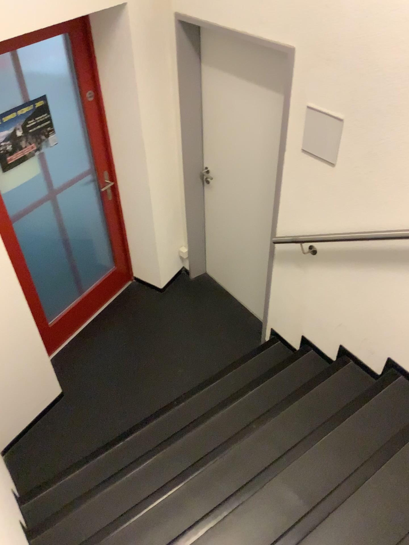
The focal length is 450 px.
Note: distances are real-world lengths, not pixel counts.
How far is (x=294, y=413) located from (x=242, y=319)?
125cm

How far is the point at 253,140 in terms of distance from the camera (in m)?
2.69

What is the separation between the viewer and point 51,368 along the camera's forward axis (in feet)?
10.2

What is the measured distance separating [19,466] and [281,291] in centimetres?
187

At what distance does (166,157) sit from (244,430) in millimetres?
1859

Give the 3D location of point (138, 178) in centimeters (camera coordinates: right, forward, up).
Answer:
(-46, 316, 61)

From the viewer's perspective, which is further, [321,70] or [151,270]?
[151,270]

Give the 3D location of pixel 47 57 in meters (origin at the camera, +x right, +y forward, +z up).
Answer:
(-0.86, 2.47, 1.14)

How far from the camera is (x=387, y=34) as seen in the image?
1631mm

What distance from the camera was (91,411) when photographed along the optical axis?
2.92m

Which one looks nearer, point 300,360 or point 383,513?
point 383,513

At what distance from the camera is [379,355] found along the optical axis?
2350 millimetres

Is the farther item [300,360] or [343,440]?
[300,360]

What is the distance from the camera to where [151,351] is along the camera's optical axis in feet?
10.8

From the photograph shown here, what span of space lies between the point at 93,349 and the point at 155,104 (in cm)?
177

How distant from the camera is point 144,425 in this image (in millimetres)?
2691

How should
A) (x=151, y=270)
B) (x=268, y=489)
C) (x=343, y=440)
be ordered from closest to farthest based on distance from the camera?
(x=268, y=489) < (x=343, y=440) < (x=151, y=270)

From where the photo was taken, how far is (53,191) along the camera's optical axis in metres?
2.87

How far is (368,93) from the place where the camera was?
1.78 metres

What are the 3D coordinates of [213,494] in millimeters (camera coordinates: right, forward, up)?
(41, 1981, -998)

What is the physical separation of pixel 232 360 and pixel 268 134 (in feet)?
5.00

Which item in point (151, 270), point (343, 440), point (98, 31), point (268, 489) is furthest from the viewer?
point (151, 270)

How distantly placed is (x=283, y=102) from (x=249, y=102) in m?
0.46
